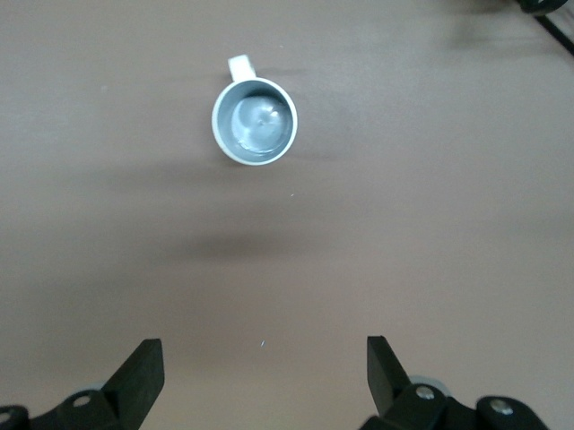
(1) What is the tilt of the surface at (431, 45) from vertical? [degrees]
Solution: 90
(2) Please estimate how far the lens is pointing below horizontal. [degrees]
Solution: 75
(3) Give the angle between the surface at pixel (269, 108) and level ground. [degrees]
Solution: 0
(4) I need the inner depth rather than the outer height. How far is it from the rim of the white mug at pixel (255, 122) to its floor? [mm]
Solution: 93
